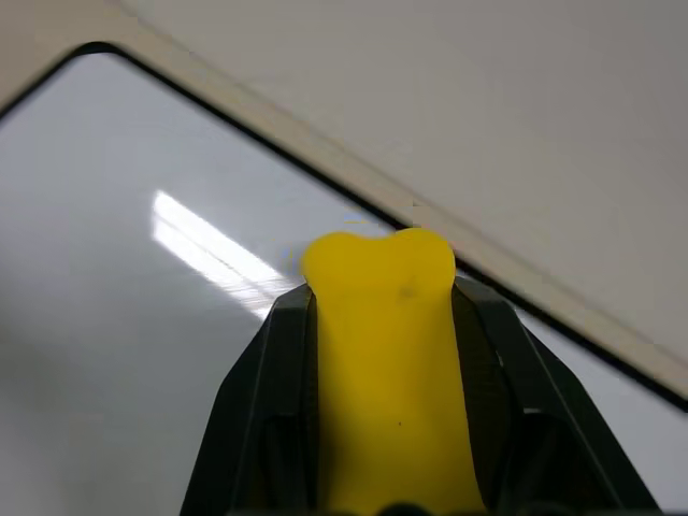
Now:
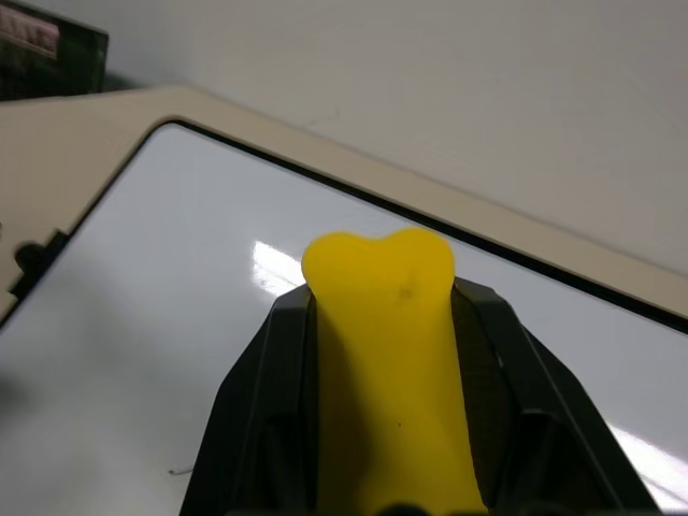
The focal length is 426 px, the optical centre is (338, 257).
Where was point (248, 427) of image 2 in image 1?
on the gripper
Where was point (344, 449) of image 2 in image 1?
moved
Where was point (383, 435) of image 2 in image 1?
moved
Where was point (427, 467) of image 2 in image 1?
moved
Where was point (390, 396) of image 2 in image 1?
moved
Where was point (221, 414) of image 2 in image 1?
on the gripper
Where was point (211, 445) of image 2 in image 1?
on the gripper
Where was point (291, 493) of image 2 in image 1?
on the gripper
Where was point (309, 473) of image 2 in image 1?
on the gripper
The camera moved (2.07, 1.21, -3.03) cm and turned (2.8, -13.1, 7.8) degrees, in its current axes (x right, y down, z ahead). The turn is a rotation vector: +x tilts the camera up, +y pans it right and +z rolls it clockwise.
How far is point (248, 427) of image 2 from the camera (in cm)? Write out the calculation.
Same point in image 1: it moves with the camera, so can't triangulate
Depth by eye ≈ 6.0 cm
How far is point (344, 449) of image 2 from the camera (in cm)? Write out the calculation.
Same point in image 1: it moved, so can't triangulate
Depth by eye ≈ 8.3 cm
